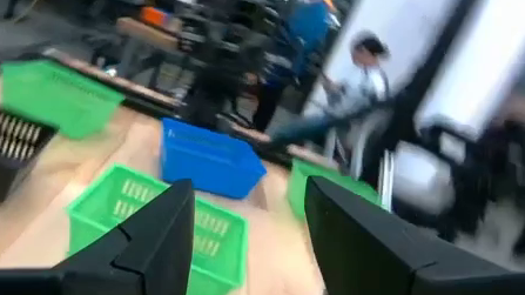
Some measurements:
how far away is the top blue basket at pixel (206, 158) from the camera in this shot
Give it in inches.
20.8 in
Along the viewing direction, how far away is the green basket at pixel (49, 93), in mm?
523 mm
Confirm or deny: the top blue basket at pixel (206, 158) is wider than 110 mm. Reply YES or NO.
YES
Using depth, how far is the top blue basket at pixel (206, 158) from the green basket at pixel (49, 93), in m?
0.233 m
